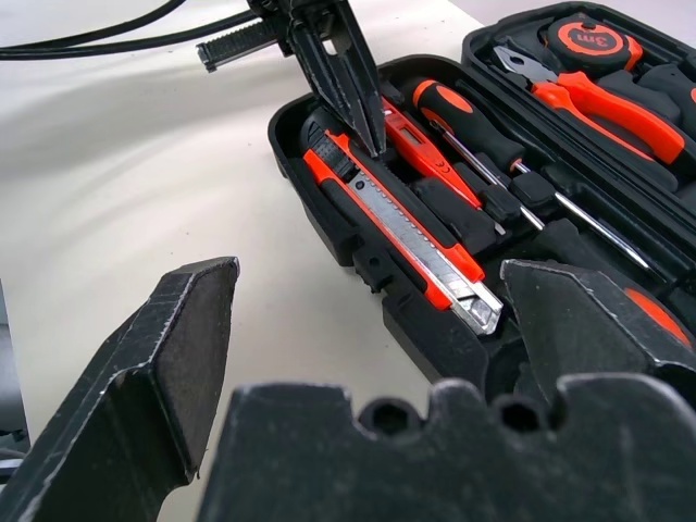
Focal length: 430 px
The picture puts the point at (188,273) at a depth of 7.9 centimeters.
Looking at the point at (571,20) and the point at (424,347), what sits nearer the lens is the point at (424,347).
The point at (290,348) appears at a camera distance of 20.2 centimeters.
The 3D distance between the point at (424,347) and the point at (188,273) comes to 12.3 centimeters.
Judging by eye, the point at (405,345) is 19.3 centimeters from the camera.
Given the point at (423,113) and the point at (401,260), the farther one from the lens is the point at (423,113).
